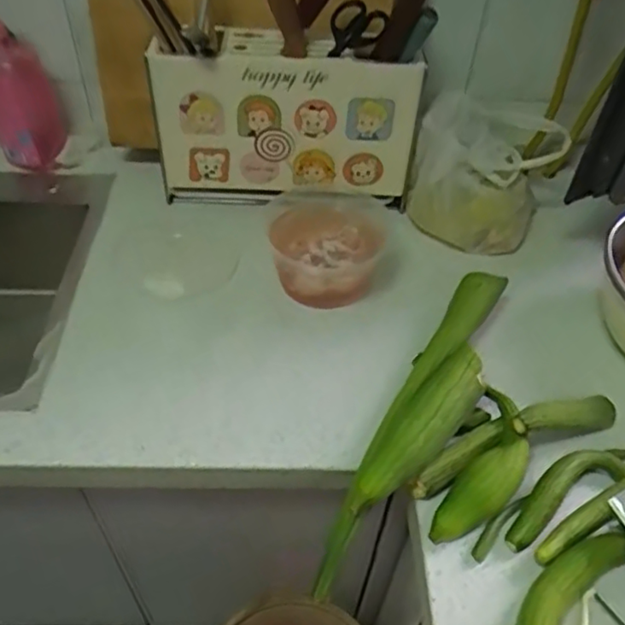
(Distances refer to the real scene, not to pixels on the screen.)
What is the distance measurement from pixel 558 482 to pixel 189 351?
1.466ft

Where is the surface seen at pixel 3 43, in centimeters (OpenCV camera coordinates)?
(-41.8, -36.5, 84.3)

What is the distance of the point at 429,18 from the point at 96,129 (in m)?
0.562

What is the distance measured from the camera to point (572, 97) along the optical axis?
945 mm

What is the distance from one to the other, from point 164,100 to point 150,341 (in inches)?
12.82

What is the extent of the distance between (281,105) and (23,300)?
21.72 inches

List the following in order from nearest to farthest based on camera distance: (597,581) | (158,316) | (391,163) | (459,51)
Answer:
(597,581), (158,316), (391,163), (459,51)

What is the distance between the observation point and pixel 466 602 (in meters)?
0.574

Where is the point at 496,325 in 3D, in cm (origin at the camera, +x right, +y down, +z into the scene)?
(23.8, 1.7, 80.3)

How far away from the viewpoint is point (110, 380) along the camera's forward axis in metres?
0.735

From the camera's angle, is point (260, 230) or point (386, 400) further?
point (260, 230)

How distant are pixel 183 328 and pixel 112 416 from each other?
0.151m

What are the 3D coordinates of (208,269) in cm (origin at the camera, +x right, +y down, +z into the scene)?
(-14.0, -5.8, 84.1)

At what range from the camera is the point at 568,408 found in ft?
2.143

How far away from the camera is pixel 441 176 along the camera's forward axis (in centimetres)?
83.9

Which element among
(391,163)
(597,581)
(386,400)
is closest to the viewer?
(597,581)

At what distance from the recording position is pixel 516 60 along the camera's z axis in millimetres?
951

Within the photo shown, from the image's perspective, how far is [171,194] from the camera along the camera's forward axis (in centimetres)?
94.0

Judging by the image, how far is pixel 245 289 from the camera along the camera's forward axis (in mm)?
825

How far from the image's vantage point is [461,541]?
0.610 meters

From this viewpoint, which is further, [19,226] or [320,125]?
[19,226]

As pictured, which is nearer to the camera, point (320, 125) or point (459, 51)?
point (320, 125)

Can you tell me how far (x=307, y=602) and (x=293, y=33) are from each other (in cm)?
86.6
